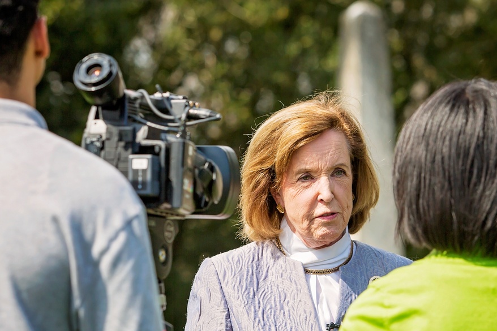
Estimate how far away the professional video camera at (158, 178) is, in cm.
221.2
